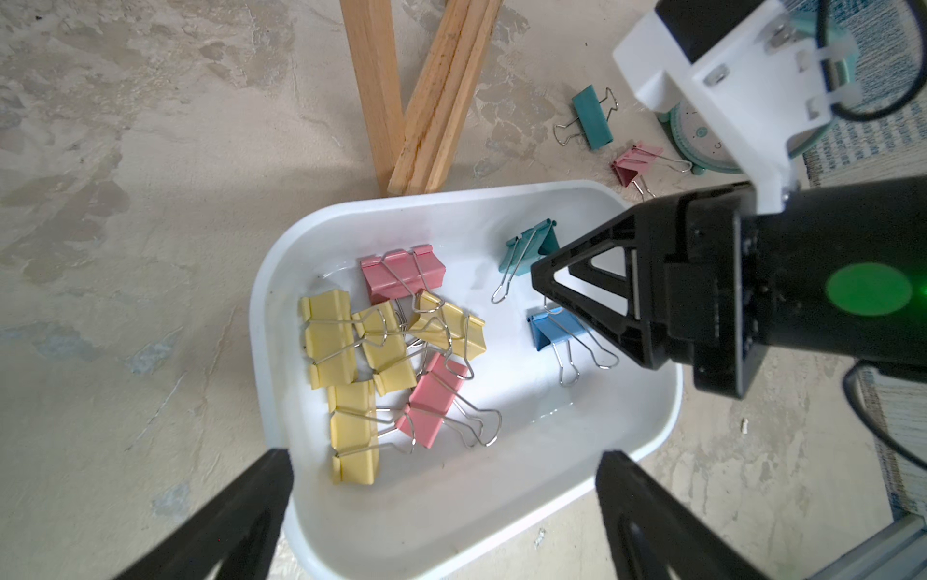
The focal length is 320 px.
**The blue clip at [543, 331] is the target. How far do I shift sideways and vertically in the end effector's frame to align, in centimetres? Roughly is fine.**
right 7 cm, down 5 cm

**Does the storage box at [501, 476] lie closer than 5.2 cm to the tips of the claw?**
no

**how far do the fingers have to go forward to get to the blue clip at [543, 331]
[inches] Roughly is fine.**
5 in

